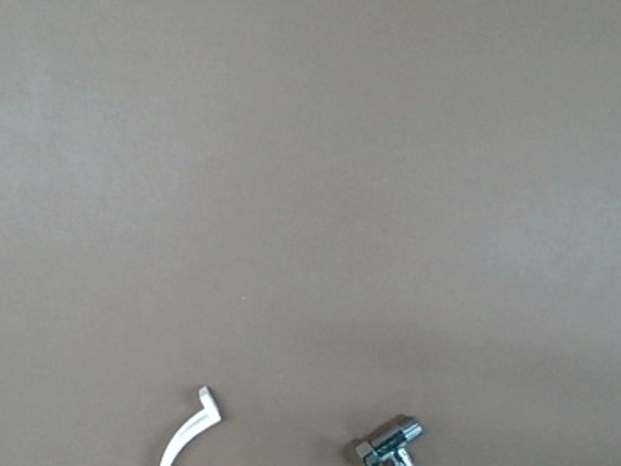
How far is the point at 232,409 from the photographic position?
22.86 inches

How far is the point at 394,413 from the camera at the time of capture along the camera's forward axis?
0.60 meters

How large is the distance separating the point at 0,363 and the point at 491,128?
0.46 meters

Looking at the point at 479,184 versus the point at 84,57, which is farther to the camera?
the point at 479,184

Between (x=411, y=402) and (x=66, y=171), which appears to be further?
(x=411, y=402)

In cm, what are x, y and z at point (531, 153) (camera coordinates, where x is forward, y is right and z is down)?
(61.4, 18.8, -6.6)

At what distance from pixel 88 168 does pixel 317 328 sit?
234mm

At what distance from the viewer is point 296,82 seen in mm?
588

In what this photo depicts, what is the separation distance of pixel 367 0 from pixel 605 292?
326 mm

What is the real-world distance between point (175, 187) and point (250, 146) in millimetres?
71

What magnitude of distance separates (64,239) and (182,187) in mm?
107

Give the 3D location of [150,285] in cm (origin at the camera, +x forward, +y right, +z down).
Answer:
(57.2, -13.5, 4.4)

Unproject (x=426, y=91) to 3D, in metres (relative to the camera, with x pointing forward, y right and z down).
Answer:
(0.602, 0.096, -0.117)

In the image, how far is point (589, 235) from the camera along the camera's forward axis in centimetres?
62.1

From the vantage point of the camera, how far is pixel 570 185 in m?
0.62

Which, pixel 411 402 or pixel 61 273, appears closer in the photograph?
pixel 61 273

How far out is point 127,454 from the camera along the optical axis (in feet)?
1.87

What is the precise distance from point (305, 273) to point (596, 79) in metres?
0.30

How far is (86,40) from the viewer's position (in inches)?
22.30

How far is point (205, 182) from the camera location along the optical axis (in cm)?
57.8

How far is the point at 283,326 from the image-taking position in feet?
1.93
